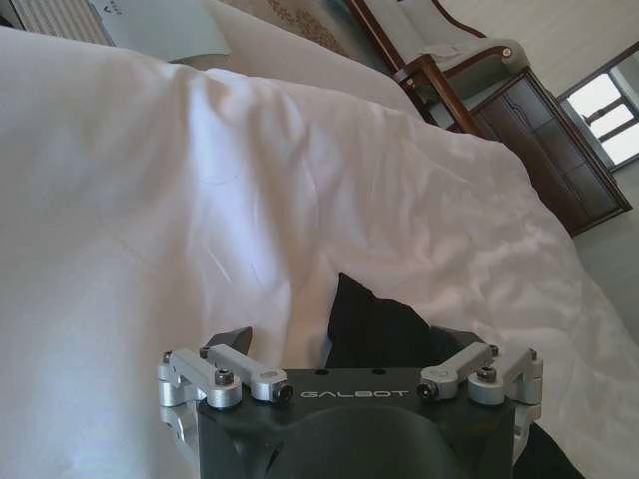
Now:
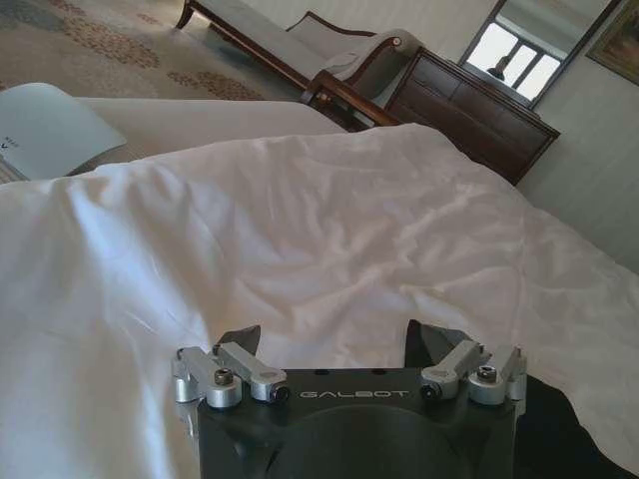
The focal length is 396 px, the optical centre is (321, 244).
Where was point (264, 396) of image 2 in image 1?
moved
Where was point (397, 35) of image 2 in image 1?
[510, 46]
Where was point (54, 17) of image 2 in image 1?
out of view
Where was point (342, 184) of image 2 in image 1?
[437, 184]
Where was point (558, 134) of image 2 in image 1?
[630, 207]
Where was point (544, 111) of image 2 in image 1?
[623, 179]
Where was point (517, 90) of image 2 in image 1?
[603, 146]
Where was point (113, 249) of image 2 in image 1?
[217, 173]
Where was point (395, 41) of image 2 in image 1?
[506, 52]
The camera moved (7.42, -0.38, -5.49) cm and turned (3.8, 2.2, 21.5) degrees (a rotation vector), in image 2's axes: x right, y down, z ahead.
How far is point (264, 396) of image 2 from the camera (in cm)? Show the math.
In image 1: it moved, so can't triangulate
Estimated depth ≈ 11.6 cm
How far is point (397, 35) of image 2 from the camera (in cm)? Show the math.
In image 1: (510, 46)
Lens distortion: small
Without the rotation = (510, 46) rotated by (-3.8, -2.2, -21.5) degrees = (410, 30)
Shift in x = 410 − 397 = 13 px
Pixels from centre = 410 − 321 = 89 px
Depth = (focal length × move right − pixels from centre × move ahead) / shift = (396 × 7.42 − 89 × (-5.49)) / 13 = (2938.32 − (-488.61)) / 13 = 3426.93 / 13 = 263.6 cm
